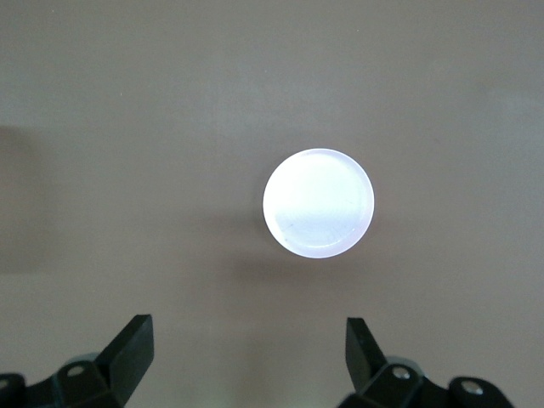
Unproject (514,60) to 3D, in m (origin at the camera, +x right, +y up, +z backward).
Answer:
(0.389, 0.234, -0.528)

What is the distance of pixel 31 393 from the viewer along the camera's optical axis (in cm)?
10.2

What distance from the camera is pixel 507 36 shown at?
522mm

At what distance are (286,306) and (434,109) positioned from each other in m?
0.42

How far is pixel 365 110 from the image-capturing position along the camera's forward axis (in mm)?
540

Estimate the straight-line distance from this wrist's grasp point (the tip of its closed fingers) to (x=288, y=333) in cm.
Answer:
47.3

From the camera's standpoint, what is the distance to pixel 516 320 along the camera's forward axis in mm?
597

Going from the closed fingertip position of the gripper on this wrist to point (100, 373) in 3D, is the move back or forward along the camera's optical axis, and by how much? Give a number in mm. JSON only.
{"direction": "back", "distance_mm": 53}

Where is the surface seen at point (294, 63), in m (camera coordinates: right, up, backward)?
(0.033, 0.229, -0.529)

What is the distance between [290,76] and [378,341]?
0.49 m

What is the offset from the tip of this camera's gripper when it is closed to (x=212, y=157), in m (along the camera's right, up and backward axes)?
(-0.092, 0.140, -0.389)

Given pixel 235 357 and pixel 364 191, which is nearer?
pixel 364 191

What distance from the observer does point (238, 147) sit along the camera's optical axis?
55.0 cm

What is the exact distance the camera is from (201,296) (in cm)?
59.1

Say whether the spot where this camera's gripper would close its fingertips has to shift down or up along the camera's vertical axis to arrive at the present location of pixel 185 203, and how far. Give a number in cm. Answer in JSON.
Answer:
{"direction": "up", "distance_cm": 6.3}

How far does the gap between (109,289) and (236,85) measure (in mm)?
423

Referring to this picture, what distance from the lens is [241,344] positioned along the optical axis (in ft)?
1.99

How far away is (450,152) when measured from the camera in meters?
0.55

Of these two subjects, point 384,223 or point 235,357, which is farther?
point 235,357

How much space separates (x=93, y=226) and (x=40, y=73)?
263 millimetres

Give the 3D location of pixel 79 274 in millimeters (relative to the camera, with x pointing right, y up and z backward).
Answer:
(-349, -125, -585)

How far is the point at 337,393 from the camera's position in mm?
619

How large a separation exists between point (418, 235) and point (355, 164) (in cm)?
17.4

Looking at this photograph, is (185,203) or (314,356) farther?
(314,356)

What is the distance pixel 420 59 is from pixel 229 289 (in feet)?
1.66
